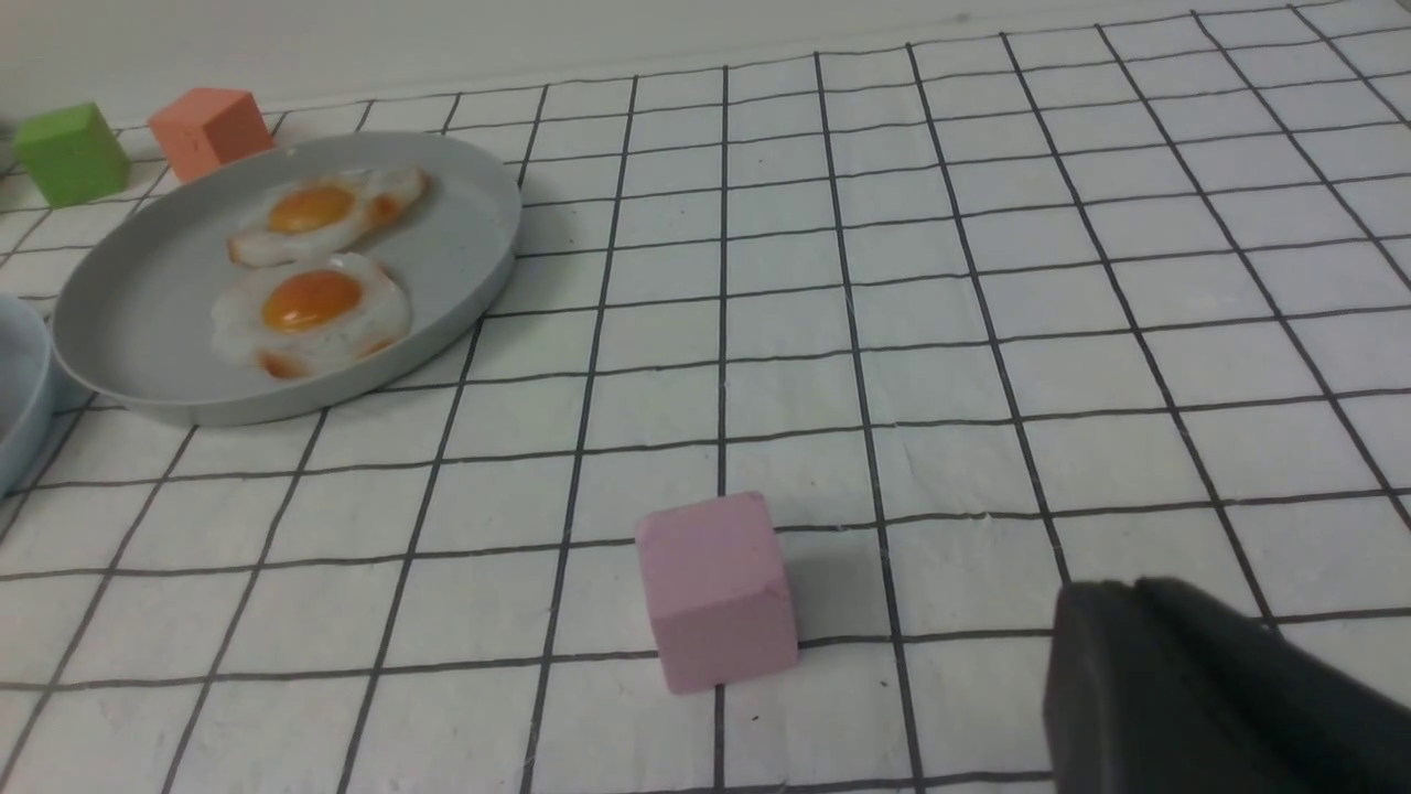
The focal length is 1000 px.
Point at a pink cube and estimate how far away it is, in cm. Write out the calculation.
Location: (718, 589)
Edge pixels: (696, 502), (737, 681)
Size in pixels = √((737 - 696)² + (681 - 502)²) = 184 px
Real size ≈ 4.7 cm
Depth = focal length × real size / size in pixels = 1000 × 4.7 / 184 = 25.5 cm
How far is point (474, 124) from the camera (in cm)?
51.7
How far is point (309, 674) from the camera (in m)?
0.279
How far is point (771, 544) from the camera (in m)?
0.247
